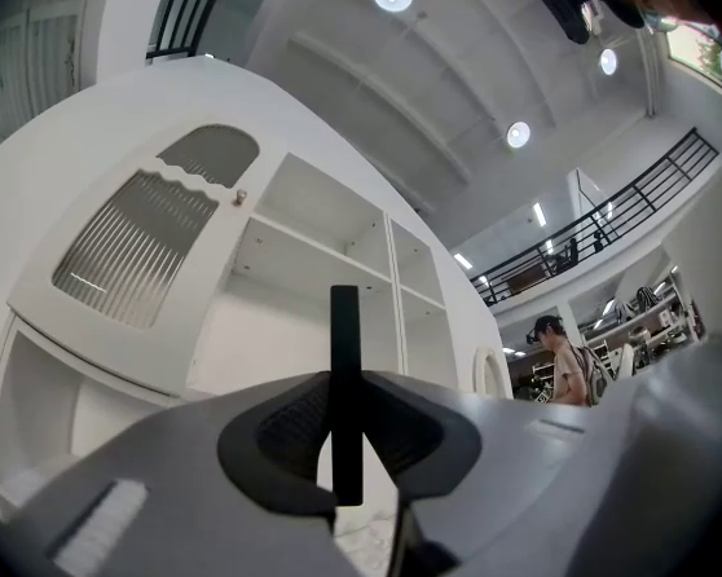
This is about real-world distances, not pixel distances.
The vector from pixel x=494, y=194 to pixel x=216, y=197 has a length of 15.5ft.
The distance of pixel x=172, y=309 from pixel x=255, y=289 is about 1.1ft.
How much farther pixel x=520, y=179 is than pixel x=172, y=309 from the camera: 9.4ft.
